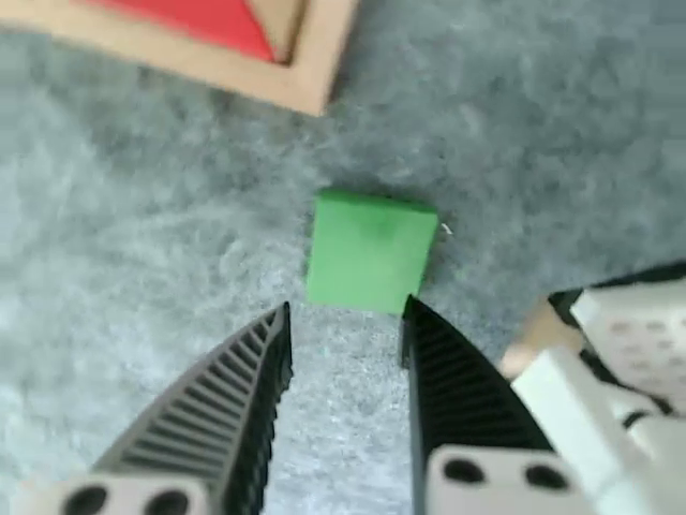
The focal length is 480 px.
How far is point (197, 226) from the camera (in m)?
0.154
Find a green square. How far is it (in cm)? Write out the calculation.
Pixel: (371, 250)
Opposite edges: (313, 245), (426, 261)
Apparent span = sqrt((426 - 313)^2 + (261 - 245)^2) = 114 px
Actual span: about 3.5 cm
Distance from the camera = focal length * actual span / apparent span = 480 * 3.5 / 114 = 14.7 cm
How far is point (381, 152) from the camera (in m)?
0.144
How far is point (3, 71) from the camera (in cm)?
13.4
